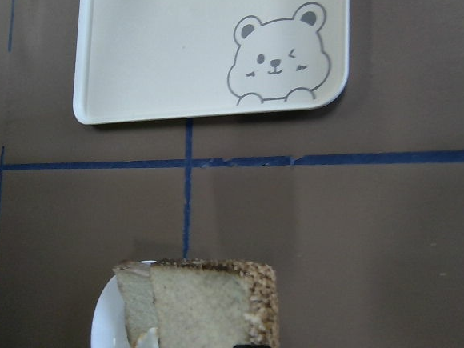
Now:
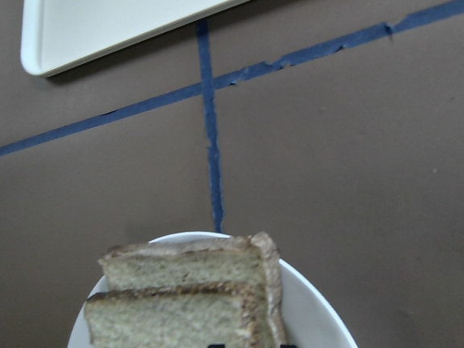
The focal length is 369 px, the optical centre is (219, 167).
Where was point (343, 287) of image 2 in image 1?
hidden
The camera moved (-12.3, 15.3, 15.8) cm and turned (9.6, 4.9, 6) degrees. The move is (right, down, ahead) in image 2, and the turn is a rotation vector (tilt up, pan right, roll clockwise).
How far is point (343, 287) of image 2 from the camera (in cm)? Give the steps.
Match in image 1: hidden, so can't triangulate
Depth by eye ~ 21.9 cm
